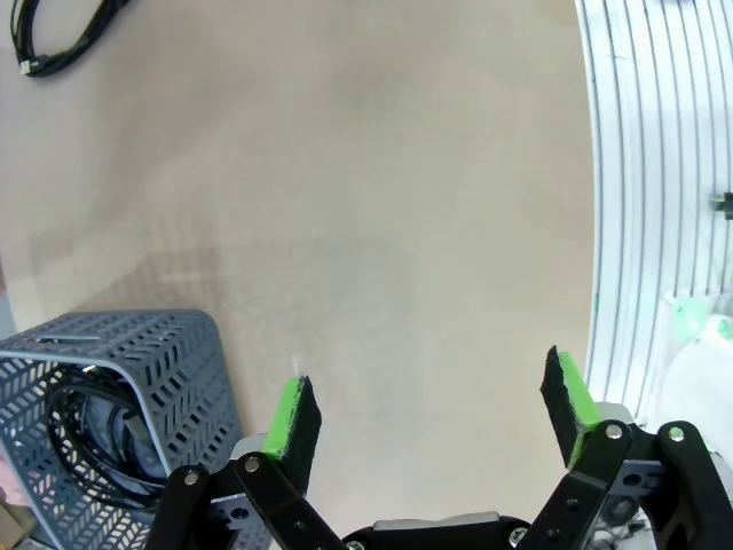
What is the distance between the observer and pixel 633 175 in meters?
0.395

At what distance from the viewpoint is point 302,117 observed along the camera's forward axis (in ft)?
0.927

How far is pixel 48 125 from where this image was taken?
11.77 inches

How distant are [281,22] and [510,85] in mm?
175

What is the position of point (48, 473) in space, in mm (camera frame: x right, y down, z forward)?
(-329, 198, 302)

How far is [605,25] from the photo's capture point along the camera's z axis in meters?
0.350

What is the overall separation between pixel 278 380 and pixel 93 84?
12.51 inches

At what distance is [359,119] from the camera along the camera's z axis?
0.279 meters

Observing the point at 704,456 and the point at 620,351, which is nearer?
the point at 704,456

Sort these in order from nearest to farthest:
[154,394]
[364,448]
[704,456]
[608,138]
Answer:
[704,456]
[154,394]
[364,448]
[608,138]

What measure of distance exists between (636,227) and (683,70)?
21.5cm

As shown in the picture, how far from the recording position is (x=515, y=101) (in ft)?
0.871

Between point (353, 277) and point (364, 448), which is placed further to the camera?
point (364, 448)

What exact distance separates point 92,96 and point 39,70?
77 millimetres

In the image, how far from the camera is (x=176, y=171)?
0.987ft

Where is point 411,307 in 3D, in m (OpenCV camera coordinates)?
(0.033, 0.020, 0.311)

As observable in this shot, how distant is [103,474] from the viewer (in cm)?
35.8

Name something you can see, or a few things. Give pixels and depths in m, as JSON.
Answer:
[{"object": "loose coil", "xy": [57, 34], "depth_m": 0.274}]
